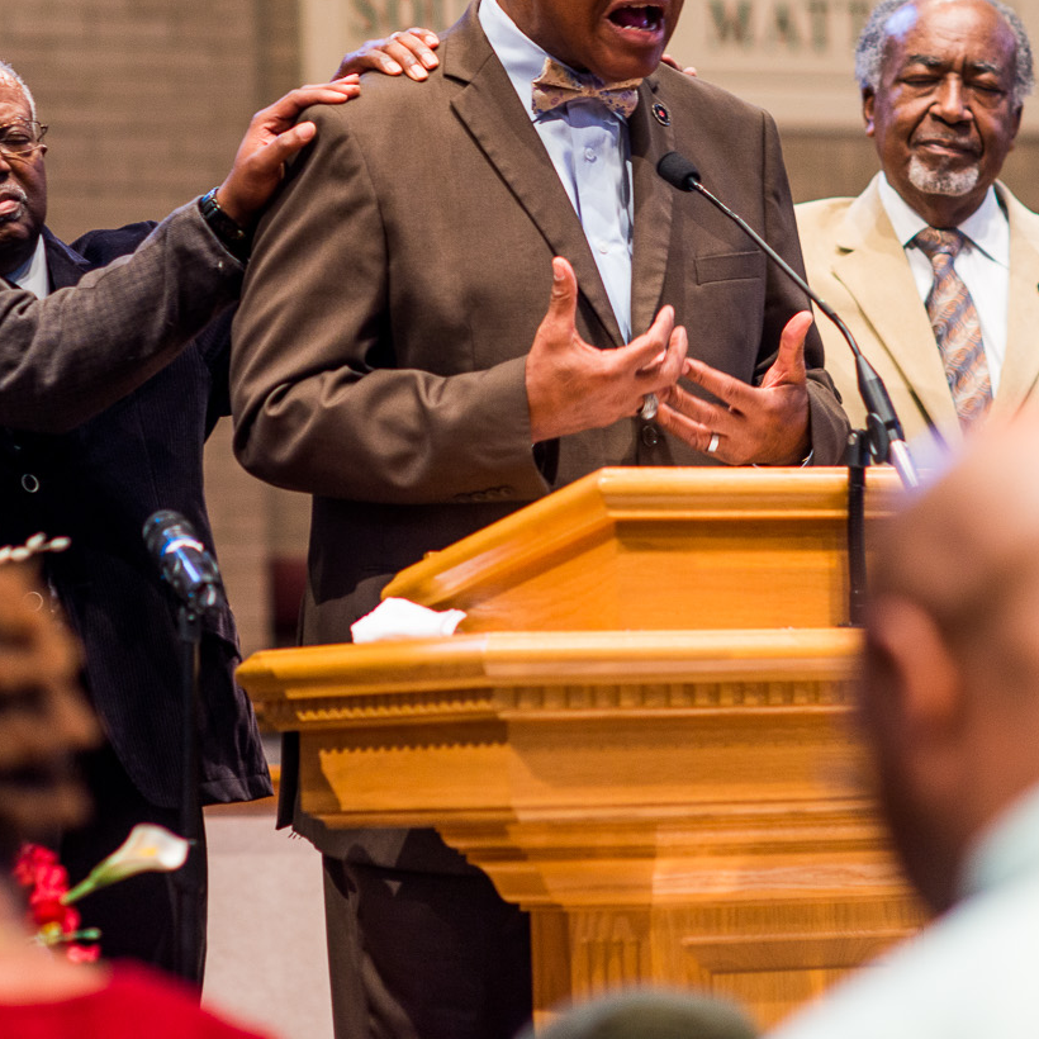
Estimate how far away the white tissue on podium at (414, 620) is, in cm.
582.4
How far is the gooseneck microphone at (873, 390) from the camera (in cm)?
629.3
